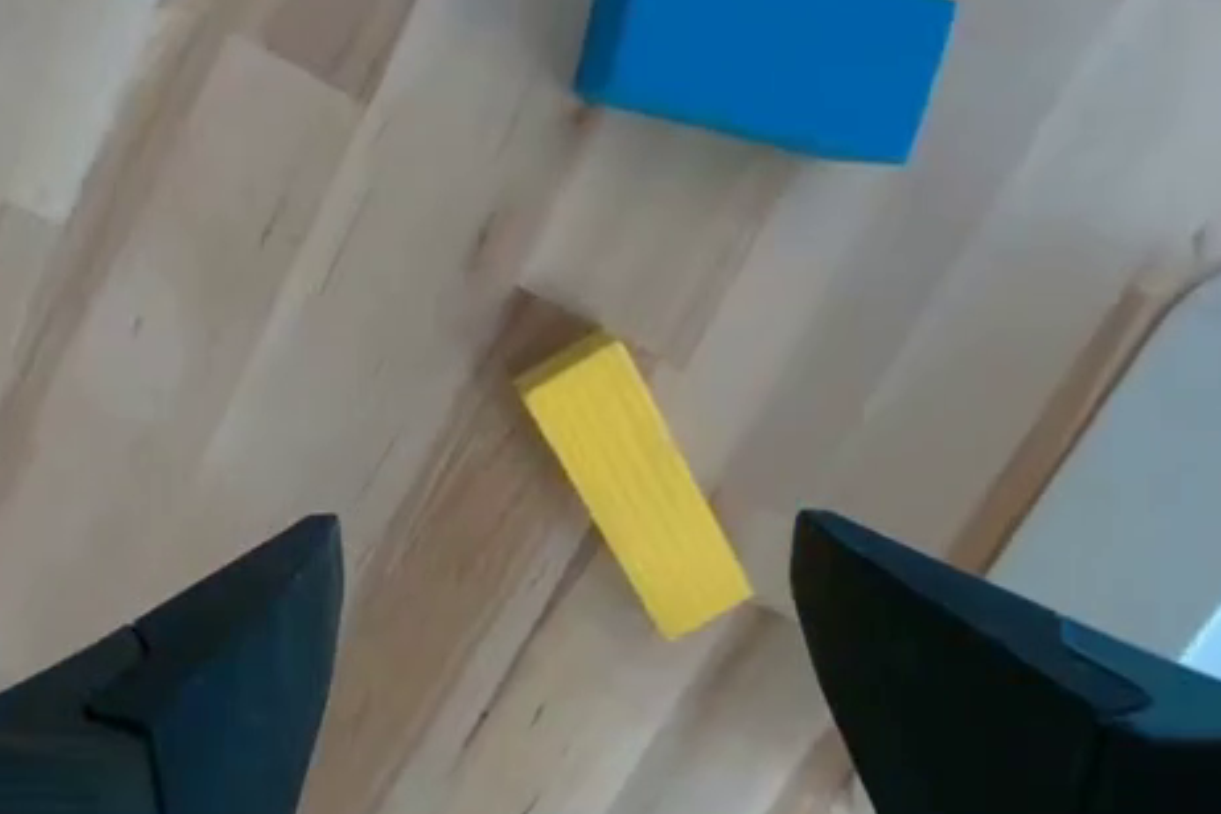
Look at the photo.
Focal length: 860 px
<question>vertically in the picture, does the small yellow block at pixel (588, 389) go down or up to reach the small blue cube block at pixel (757, 43)?</question>
<answer>up</answer>
<question>Does the small yellow block at pixel (588, 389) measure over 53 mm across? Reply YES or NO.</question>
<answer>NO</answer>
